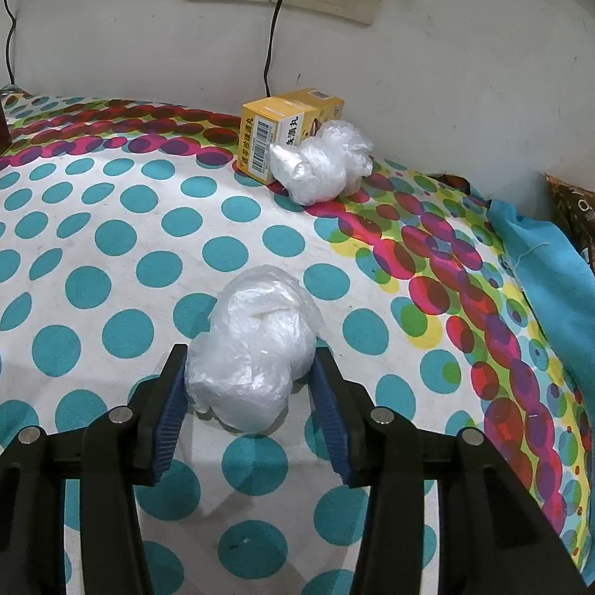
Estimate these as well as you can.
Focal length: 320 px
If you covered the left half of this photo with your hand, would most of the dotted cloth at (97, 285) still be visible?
no
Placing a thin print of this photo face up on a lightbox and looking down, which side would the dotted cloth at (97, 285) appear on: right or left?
left
